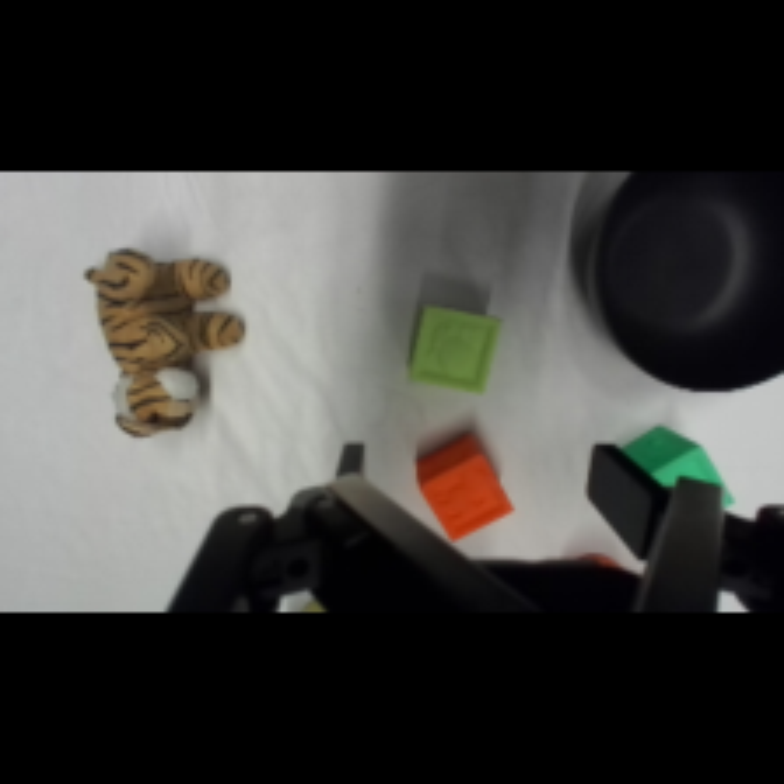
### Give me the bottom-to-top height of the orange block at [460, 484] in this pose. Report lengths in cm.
roughly 5.3 centimetres

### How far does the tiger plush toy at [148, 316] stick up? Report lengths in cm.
roughly 7.0 centimetres

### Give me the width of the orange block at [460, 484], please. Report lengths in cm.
roughly 5.1 centimetres

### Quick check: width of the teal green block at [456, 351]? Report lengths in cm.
roughly 5.5 centimetres

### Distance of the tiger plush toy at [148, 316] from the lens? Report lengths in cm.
roughly 28.6 centimetres

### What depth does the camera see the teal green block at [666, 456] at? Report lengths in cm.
roughly 32.4 centimetres

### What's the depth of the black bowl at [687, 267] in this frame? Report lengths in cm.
roughly 33.7 centimetres

